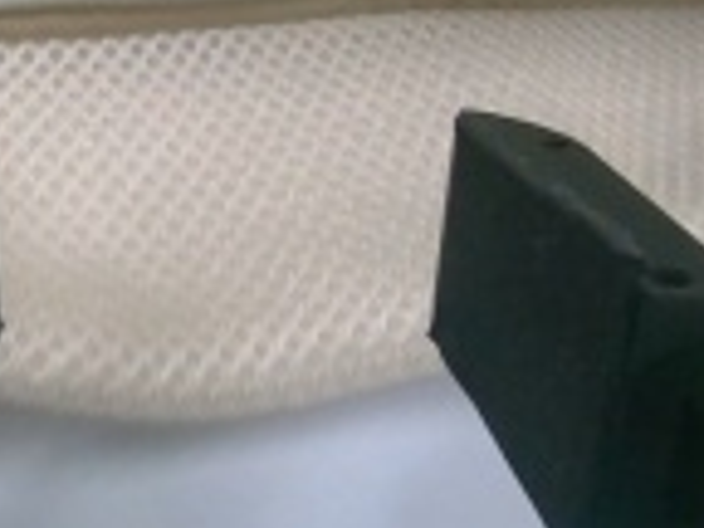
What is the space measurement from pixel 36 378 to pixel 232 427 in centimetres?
3.2

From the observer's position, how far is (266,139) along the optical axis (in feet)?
0.57

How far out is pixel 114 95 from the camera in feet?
0.56

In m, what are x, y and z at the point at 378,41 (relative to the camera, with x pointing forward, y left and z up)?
(0.196, -0.004, 0.040)

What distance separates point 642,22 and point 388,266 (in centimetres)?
9.1

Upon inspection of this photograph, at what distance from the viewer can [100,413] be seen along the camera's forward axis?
0.478ft

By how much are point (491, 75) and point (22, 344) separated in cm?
10.1

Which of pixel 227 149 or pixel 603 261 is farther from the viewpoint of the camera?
pixel 227 149

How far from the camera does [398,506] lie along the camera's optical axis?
0.16 metres

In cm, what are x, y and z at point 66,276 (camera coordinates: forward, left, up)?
(14.4, 4.0, -0.2)

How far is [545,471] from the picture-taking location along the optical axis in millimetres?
93

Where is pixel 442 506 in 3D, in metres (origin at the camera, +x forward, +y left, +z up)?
(0.164, -0.012, -0.036)

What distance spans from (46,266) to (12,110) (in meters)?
0.03

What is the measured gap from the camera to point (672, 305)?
8.3 cm

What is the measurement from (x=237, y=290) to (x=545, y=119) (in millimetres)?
72

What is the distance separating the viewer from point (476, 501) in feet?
0.55

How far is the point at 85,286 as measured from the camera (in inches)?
5.68

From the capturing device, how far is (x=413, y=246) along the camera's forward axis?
168 mm

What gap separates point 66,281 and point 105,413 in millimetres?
19

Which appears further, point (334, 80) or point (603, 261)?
point (334, 80)
